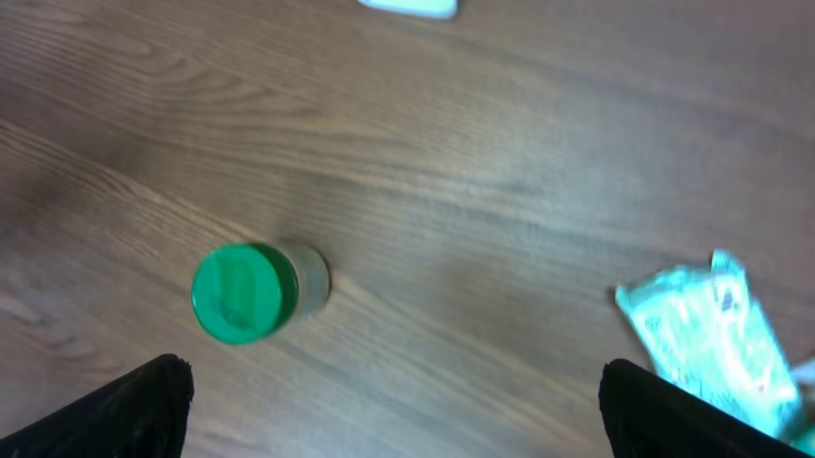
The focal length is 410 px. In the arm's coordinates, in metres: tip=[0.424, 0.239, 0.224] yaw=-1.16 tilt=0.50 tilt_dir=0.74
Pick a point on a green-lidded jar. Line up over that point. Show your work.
Green-lidded jar: at (259, 281)
Where the gripper would land: (456, 283)
Error right in the image: about -0.119 m
Error up in the image: about 0.006 m
Image right, in the arm's axes = (cos(yaw), sin(yaw)) = (cos(-1.16), sin(-1.16)) = (0.399, -0.917)
Image up, in the arm's axes = (-sin(yaw), cos(yaw)) = (0.917, 0.399)
Move = error right * image right + error up * image up = -0.119 * (0.399, -0.917) + 0.006 * (0.917, 0.399) = (-0.042, 0.112) m
New position = tip + move = (0.424, 0.239) + (-0.042, 0.112) = (0.382, 0.351) m
Length of the move = sqrt((-0.042)^2 + 0.112^2) = 0.120 m
Lined up before the move (within 0.02 m)? 0.120 >= 0.02, so no
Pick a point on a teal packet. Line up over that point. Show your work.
Teal packet: at (692, 311)
Where the gripper would land: (456, 283)
Error right in the image: about 0.153 m
Error up in the image: about -0.012 m
Image right, in the arm's axes = (cos(yaw), sin(yaw)) = (cos(-1.16), sin(-1.16)) = (0.399, -0.917)
Image up, in the arm's axes = (-sin(yaw), cos(yaw)) = (0.917, 0.399)
Move = error right * image right + error up * image up = 0.153 * (0.399, -0.917) + (-0.012) * (0.917, 0.399) = (0.050, -0.145) m
New position = tip + move = (0.424, 0.239) + (0.050, -0.145) = (0.474, 0.094) m
Length of the move = sqrt(0.050^2 + (-0.145)^2) = 0.153 m
Lined up before the move (within 0.02 m)? 0.153 >= 0.02, so no
